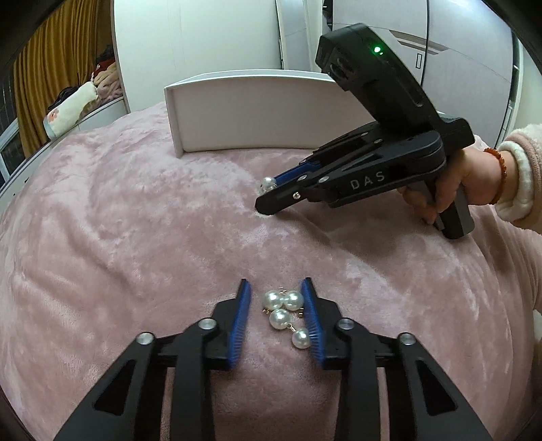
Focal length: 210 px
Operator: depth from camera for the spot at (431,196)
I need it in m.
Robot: Around 0.134 m
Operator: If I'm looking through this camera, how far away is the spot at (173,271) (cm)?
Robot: Around 12.1 cm
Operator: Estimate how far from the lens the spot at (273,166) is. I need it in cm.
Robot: Around 22.2 cm
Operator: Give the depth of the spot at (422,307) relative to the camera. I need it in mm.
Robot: Around 113 mm
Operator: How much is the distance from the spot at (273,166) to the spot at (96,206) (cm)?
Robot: Around 20.2 cm
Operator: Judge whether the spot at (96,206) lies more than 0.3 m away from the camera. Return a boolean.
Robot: False
